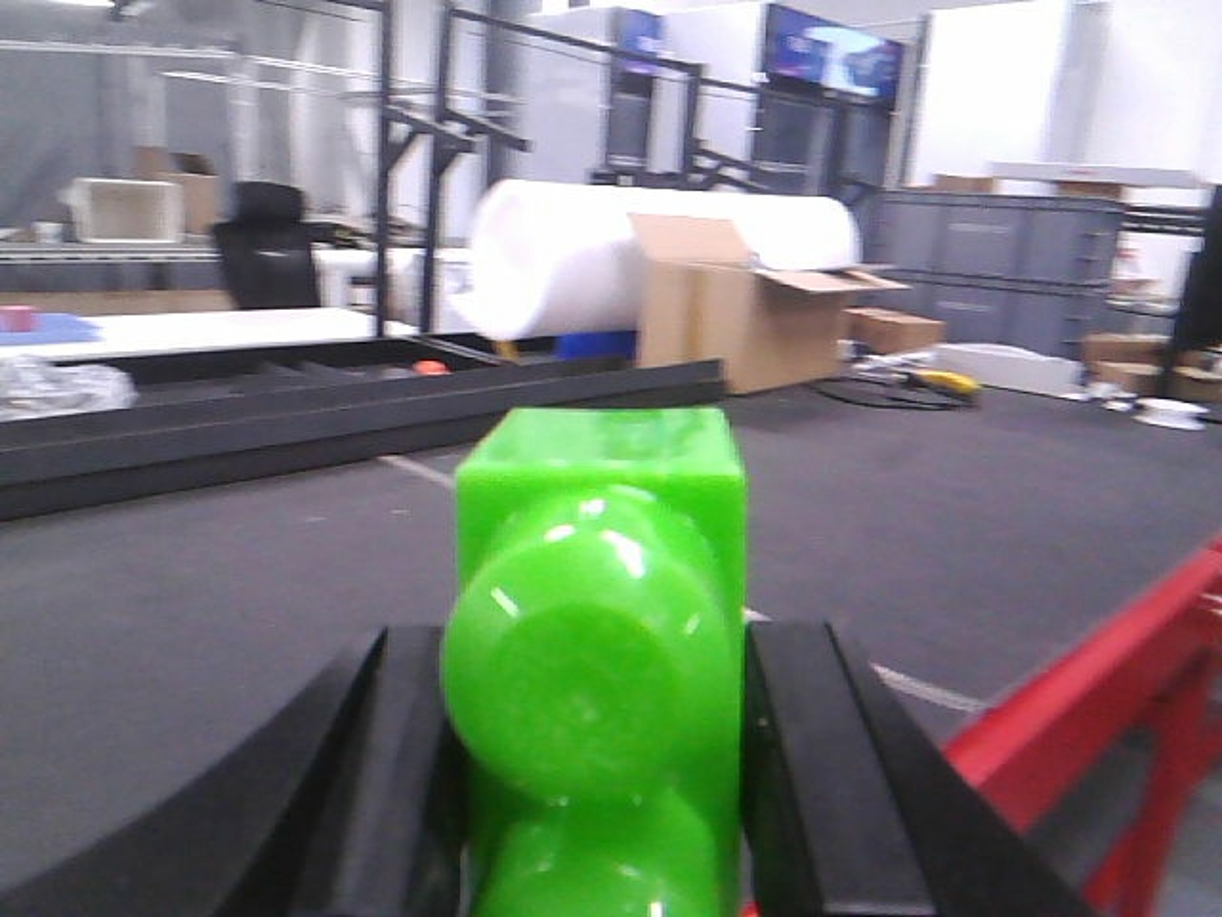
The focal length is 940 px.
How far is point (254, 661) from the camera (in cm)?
78.0
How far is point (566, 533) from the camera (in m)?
0.10
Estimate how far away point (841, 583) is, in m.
1.00
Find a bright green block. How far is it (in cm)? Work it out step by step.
Pixel: (592, 654)
Opposite edges: (443, 660), (741, 665)
Apparent span = sqrt((741 - 443)**2 + (665 - 660)**2) = 298 px
Actual span ~ 3.1 cm
Distance = focal length * actual span / apparent span = 940 * 3.1 / 298 = 9.8 cm
